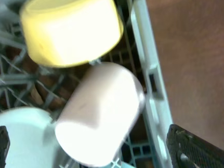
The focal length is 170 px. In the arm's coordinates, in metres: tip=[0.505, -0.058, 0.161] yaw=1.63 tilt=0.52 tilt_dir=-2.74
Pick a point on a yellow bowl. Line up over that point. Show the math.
Yellow bowl: pixel (70, 23)
Where the gripper would land: (98, 117)
Error right in the image ≈ -0.024 m
Error up in the image ≈ 0.081 m
Image right, in the arm's axes = (cos(yaw), sin(yaw)) = (cos(1.63), sin(1.63)) = (-0.059, 0.998)
Image up, in the arm's axes = (-sin(yaw), cos(yaw)) = (-0.998, -0.059)
Move = error right × image right + error up × image up = -0.024 × (-0.059, 0.998) + 0.081 × (-0.998, -0.059) = (-0.079, -0.029) m
Goal = tip + move = (0.505, -0.058) + (-0.079, -0.029) = (0.426, -0.087) m
Distance to move = √((-0.079)² + (-0.029)²) = 0.084 m
Lined up before moving (within 0.02 m)? 0.084 ≥ 0.02, so no
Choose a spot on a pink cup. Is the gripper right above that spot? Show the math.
Pink cup: pixel (99, 110)
Where the gripper would land: (98, 117)
Error right in the image ≈ 0.000 m
Error up in the image ≈ 0.006 m
Image right, in the arm's axes = (cos(yaw), sin(yaw)) = (cos(1.63), sin(1.63)) = (-0.059, 0.998)
Image up, in the arm's axes = (-sin(yaw), cos(yaw)) = (-0.998, -0.059)
Move = error right × image right + error up × image up = 0.000 × (-0.059, 0.998) + 0.006 × (-0.998, -0.059) = (-0.006, 0.000) m
Goal = tip + move = (0.505, -0.058) + (-0.006, 0.000) = (0.499, -0.058) m
Distance to move = √((-0.006)² + 0.000²) = 0.006 m
Lined up (within 0.02 m)? 0.006 < 0.02, so yes
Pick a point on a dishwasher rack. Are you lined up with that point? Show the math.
Dishwasher rack: pixel (146, 58)
Where the gripper would land: (98, 117)
Error right in the image ≈ 0.040 m
Error up in the image ≈ 0.051 m
Image right, in the arm's axes = (cos(yaw), sin(yaw)) = (cos(1.63), sin(1.63)) = (-0.059, 0.998)
Image up, in the arm's axes = (-sin(yaw), cos(yaw)) = (-0.998, -0.059)
Move = error right × image right + error up × image up = 0.040 × (-0.059, 0.998) + 0.051 × (-0.998, -0.059) = (-0.053, 0.037) m
Goal = tip + move = (0.505, -0.058) + (-0.053, 0.037) = (0.452, -0.021) m
Distance to move = √((-0.053)² + 0.037²) = 0.065 m
Lined up (within 0.02 m)? 0.065 ≥ 0.02, so no
